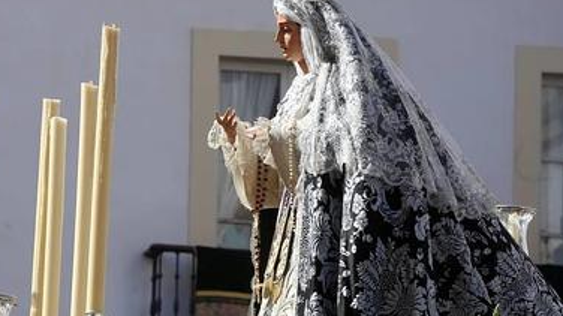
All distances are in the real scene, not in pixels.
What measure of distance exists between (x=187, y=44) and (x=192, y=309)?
1206 millimetres

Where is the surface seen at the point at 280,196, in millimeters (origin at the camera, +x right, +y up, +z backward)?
(-2, -106, -11922)

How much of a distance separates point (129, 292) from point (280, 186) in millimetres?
7433

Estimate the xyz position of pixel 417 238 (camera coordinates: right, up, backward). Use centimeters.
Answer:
(35, -21, -1132)

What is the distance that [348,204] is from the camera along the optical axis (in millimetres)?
11343

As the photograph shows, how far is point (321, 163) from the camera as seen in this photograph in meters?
11.4

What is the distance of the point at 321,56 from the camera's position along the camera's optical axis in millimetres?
11656

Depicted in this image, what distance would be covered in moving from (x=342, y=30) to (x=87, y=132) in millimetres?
826

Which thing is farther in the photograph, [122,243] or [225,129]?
[122,243]

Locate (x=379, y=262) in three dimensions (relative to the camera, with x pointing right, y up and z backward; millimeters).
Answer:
(252, -269, -11241)

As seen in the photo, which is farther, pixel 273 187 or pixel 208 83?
pixel 208 83

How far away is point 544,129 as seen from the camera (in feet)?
65.4

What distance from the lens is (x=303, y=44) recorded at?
1170cm

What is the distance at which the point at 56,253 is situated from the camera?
11.3 meters

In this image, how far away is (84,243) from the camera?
1113 centimetres

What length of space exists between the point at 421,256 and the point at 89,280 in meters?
0.97

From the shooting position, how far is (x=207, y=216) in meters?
19.4

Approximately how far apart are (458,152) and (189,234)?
7.80m

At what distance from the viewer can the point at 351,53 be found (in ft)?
38.0

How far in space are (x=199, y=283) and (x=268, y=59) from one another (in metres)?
1.07

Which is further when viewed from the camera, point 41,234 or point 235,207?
point 235,207
